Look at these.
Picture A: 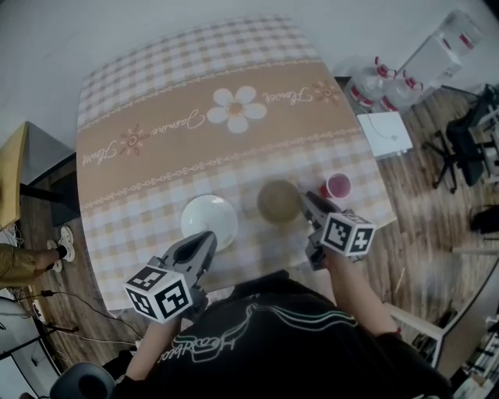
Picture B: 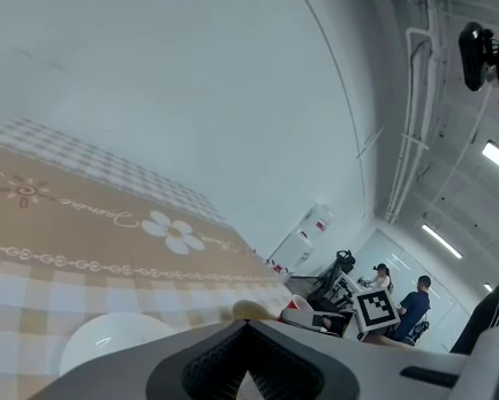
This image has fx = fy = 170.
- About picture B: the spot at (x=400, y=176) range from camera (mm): 2429
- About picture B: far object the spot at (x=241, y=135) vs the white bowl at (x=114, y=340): spot at (x=241, y=135)
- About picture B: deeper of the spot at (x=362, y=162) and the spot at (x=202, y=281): spot at (x=362, y=162)
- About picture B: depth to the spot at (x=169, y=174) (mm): 892
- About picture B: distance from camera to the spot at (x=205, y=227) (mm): 608
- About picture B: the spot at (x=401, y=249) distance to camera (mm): 3552
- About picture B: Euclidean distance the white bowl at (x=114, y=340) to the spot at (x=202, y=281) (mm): 216
